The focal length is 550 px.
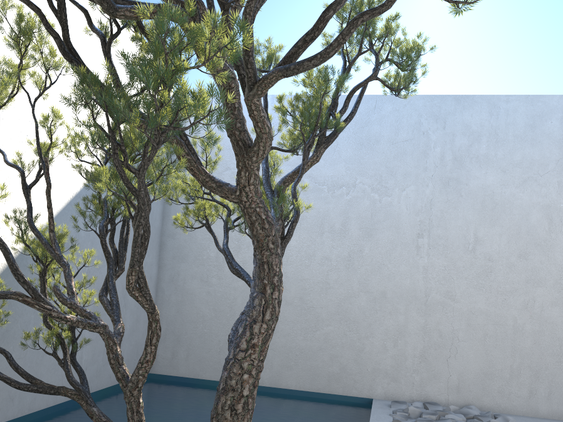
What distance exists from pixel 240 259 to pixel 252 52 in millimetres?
3743

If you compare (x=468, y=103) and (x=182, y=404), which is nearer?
(x=182, y=404)

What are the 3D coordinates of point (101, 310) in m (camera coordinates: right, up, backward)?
(-1.43, -0.79, -4.34)

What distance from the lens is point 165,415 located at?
153 inches

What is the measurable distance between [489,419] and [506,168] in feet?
6.98

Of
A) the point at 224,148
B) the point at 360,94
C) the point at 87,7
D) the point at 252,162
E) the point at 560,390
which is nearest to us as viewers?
the point at 252,162

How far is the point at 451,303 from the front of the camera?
4.82 metres

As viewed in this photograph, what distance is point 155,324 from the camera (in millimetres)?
2148

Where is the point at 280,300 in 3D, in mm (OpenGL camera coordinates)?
(-4, -362, -2221)

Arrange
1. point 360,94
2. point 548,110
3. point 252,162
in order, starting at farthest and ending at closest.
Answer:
point 548,110 > point 360,94 > point 252,162

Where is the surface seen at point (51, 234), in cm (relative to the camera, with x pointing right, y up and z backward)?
(-101, -10, -240)

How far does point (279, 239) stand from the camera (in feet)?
7.57

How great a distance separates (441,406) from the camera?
4.71m

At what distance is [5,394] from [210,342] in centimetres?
218

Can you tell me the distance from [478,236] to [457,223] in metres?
0.20

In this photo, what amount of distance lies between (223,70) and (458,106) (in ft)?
11.5

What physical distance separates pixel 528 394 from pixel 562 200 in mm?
1665

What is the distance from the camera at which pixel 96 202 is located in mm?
2812

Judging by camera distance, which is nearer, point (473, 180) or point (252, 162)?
point (252, 162)

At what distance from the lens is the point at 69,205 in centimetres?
388

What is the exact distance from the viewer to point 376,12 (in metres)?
1.43

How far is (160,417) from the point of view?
3812 millimetres

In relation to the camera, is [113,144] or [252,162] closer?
[113,144]
